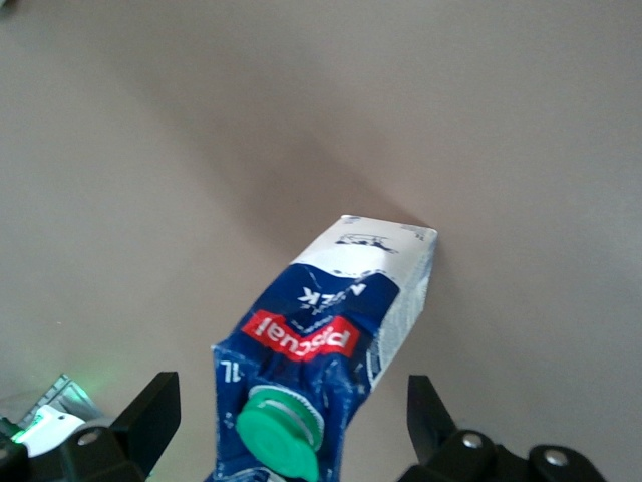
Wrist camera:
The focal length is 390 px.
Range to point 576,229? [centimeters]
Around 24.6 centimeters.

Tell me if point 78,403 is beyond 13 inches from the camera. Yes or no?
Yes

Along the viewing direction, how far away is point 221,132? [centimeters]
Point 221,132 sits about 32.0 centimeters away.

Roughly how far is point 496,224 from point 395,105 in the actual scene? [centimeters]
Best guess: 10.5 centimeters.

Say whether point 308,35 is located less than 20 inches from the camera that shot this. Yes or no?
Yes

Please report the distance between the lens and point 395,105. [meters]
The camera is 0.262 meters from point 395,105.

